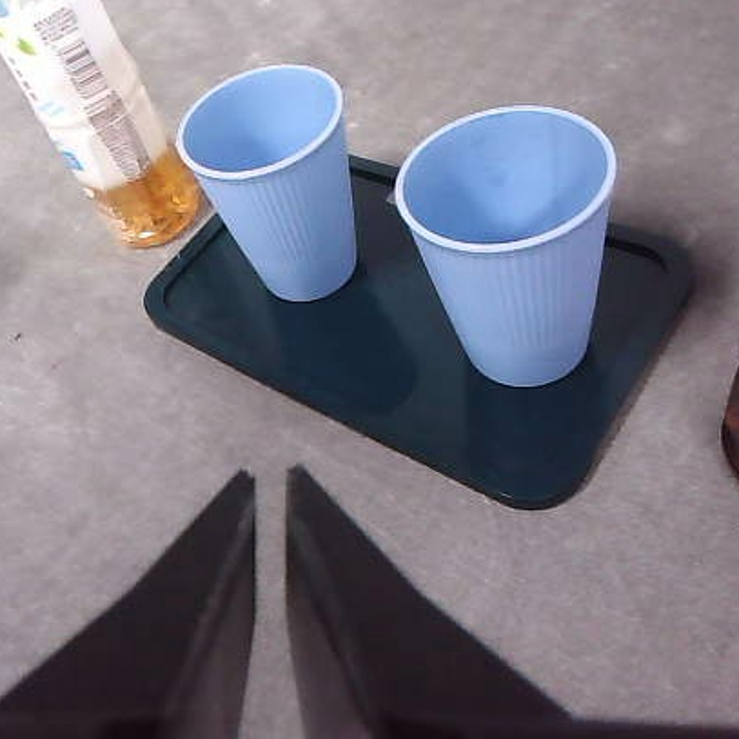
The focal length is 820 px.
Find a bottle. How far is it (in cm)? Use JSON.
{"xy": [40, 8], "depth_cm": 40.8}
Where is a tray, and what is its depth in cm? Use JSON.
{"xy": [371, 356], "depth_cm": 41.7}
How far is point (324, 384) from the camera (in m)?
0.415
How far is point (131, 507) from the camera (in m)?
0.406
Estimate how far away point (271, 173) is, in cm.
37.0
